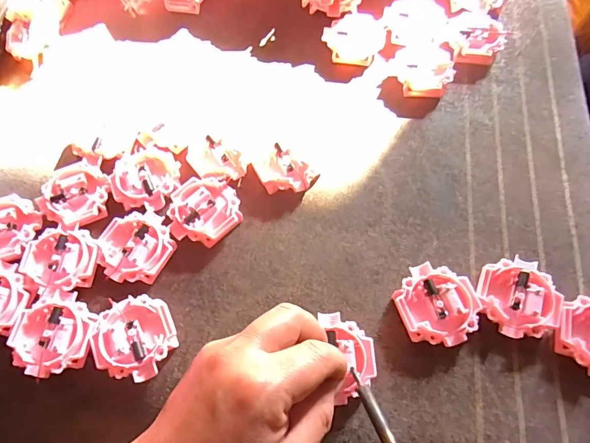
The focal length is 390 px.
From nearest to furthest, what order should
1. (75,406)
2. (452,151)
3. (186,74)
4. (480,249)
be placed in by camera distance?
1. (75,406)
2. (480,249)
3. (452,151)
4. (186,74)

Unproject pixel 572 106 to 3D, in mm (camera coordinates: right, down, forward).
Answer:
(242, -100, 358)

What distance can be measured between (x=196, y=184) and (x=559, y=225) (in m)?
0.278

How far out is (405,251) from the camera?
11.60 inches

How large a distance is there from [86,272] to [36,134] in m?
0.154

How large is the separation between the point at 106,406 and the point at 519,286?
0.287 meters

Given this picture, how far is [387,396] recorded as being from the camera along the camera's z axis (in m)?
0.249

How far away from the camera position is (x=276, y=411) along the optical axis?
177 mm

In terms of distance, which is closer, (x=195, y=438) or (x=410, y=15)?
(x=195, y=438)

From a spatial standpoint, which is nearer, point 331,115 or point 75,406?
point 75,406

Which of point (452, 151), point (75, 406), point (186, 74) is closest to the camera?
point (75, 406)

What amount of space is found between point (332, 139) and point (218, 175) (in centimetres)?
10.0

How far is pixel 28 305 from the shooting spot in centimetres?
26.2

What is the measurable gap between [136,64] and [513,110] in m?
0.348

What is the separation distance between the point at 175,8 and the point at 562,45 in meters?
0.379

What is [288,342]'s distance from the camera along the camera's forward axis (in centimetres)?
21.0

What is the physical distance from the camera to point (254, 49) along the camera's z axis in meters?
0.390

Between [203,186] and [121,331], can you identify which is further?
[203,186]

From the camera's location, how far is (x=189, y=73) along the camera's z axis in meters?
0.371

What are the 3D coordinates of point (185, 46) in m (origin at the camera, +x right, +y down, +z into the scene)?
(-0.108, -0.171, 0.391)

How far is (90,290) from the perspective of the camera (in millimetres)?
277

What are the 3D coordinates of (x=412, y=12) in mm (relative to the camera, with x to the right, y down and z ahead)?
(112, -200, 392)

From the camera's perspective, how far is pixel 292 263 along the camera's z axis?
11.39 inches
